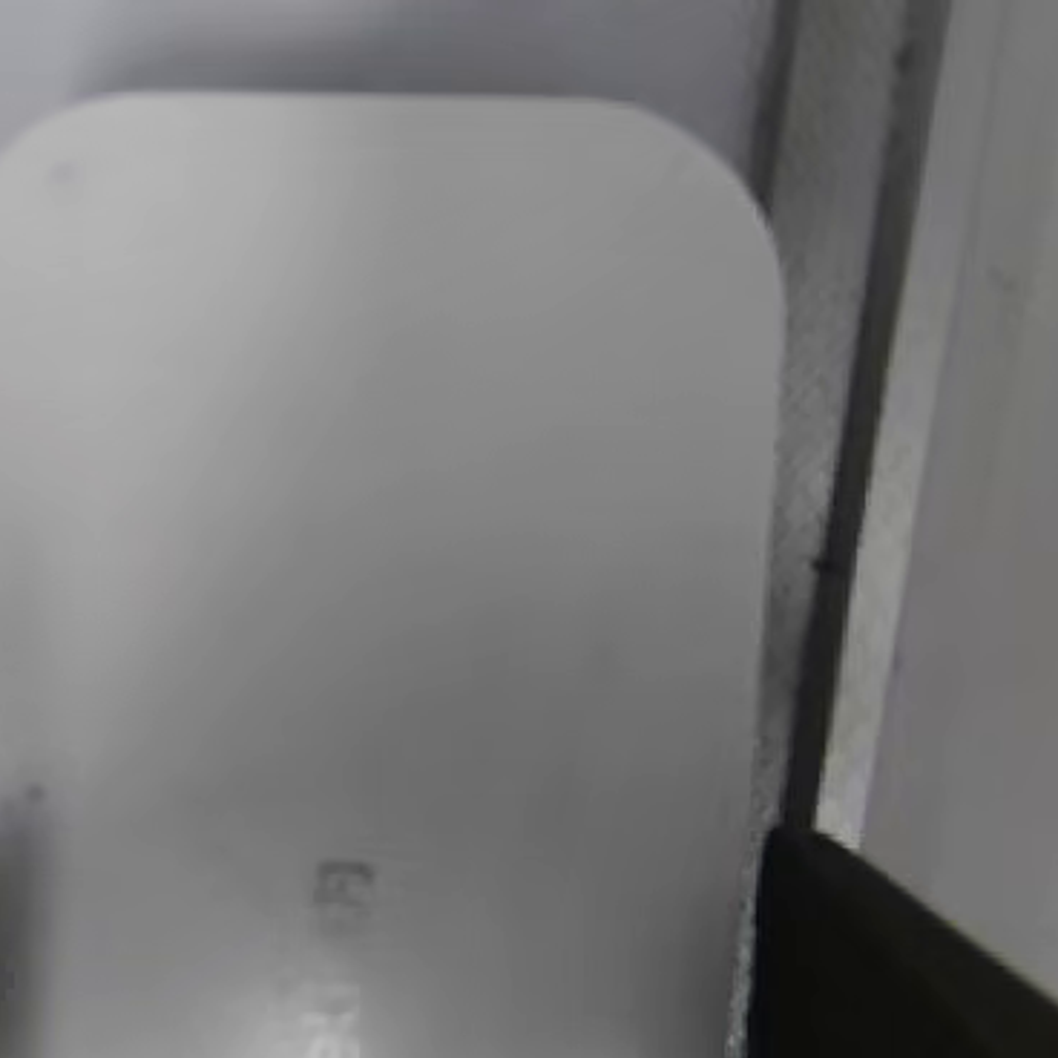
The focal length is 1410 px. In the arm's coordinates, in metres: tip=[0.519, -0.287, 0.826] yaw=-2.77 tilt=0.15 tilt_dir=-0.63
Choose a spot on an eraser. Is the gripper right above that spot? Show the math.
Eraser: at (360, 633)
Spot straight below the gripper: (352, 934)
Error right in the picture ≈ 0.001 m
Error up in the picture ≈ 0.028 m
Picture right, in the arm's axes = (cos(yaw), sin(yaw)) = (cos(-2.77), sin(-2.77)) = (-0.932, -0.363)
Picture up, in the arm's axes = (-sin(yaw), cos(yaw)) = (0.363, -0.932)
Move = error right × picture right + error up × picture up = 0.001 × (-0.932, -0.363) + 0.028 × (0.363, -0.932) = (0.009, -0.026) m
Target = tip + move = (0.519, -0.287) + (0.009, -0.026) = (0.528, -0.313) m
Length of the move = √(0.009² + (-0.026)²) = 0.028 m
Lined up (within 0.02 m)? 0.028 ≥ 0.02, so no
